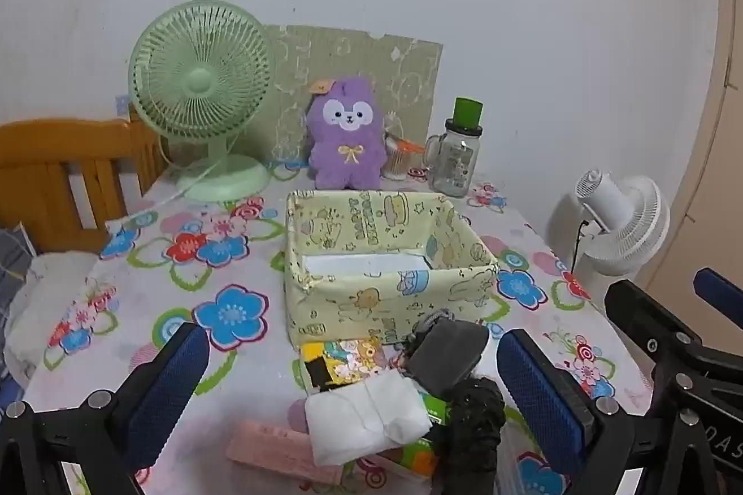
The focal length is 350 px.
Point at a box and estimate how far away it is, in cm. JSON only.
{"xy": [326, 222], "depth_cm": 41.8}
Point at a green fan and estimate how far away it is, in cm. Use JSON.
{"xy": [204, 62], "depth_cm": 39.7}
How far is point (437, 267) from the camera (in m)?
0.427
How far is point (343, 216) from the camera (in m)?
0.418
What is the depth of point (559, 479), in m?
0.206
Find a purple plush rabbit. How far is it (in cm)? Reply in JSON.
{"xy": [345, 118], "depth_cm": 59.9}
